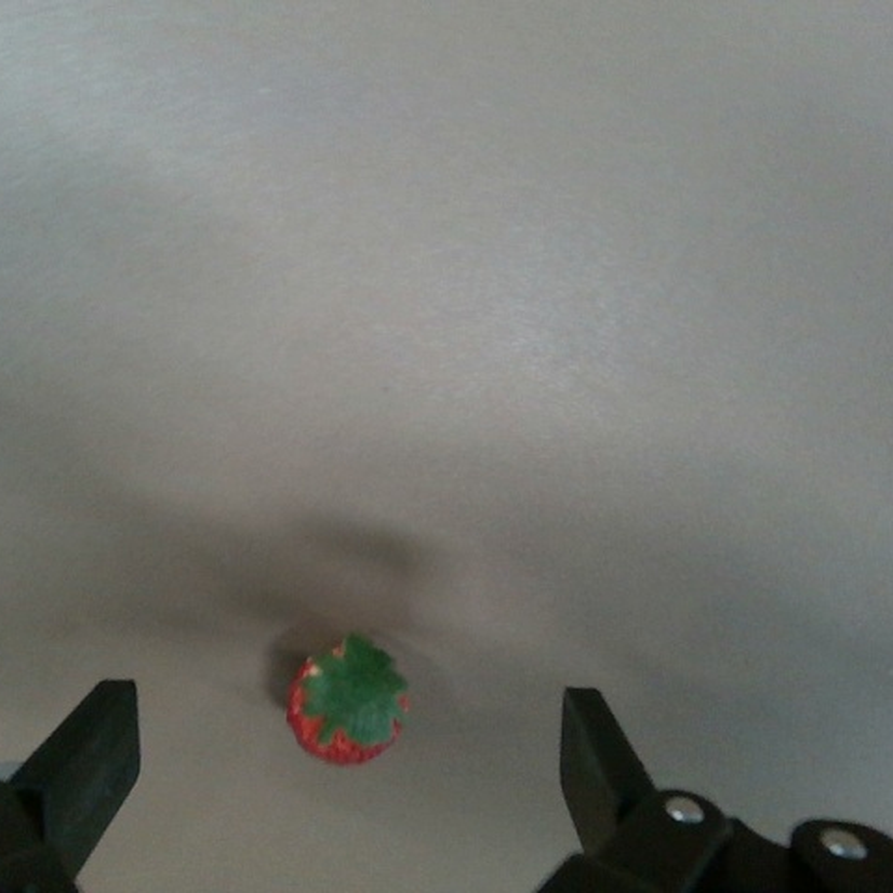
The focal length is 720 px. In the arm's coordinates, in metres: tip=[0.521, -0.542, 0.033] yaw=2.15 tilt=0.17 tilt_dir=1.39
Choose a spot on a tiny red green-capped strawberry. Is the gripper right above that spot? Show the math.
Tiny red green-capped strawberry: pixel (348, 700)
Going straight down, the gripper lands at: (347, 693)
Error right in the image: about 0.000 m
Error up in the image: about -0.002 m
Image right, in the arm's axes = (cos(yaw), sin(yaw)) = (cos(2.15), sin(2.15)) = (-0.547, 0.837)
Image up, in the arm's axes = (-sin(yaw), cos(yaw)) = (-0.837, -0.547)
Move = error right * image right + error up * image up = 0.000 * (-0.547, 0.837) + (-0.002) * (-0.837, -0.547) = (0.002, 0.001) m
New position = tip + move = (0.521, -0.542) + (0.002, 0.001) = (0.523, -0.541) m
Distance to move = sqrt(0.002^2 + 0.001^2) = 0.002 m
Lined up (within 0.02 m)? 0.002 < 0.02, so yes
